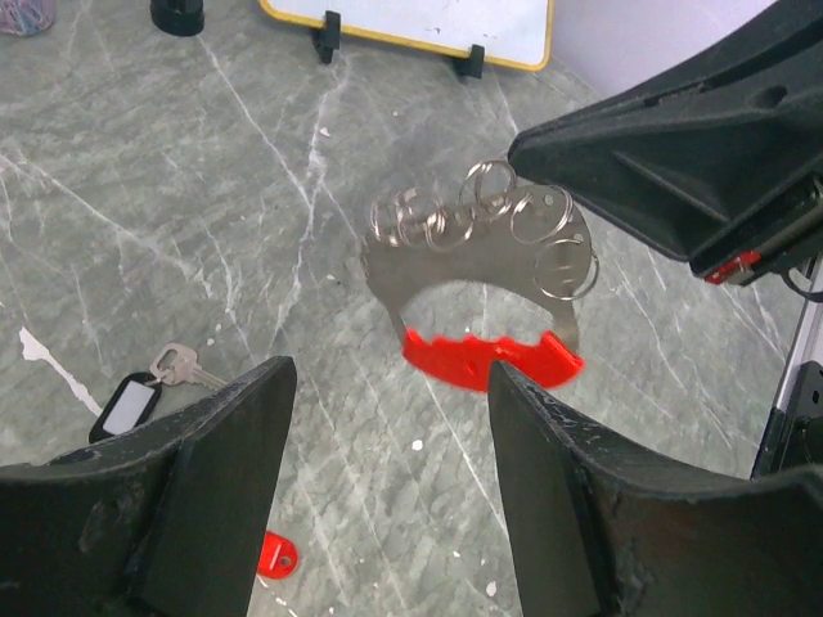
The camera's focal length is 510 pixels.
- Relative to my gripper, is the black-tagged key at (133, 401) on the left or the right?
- left
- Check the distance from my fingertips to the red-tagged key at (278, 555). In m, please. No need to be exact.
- 0.17 m
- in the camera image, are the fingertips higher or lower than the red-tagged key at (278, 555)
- higher
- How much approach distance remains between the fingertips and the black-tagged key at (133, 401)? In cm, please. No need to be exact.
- 6 cm
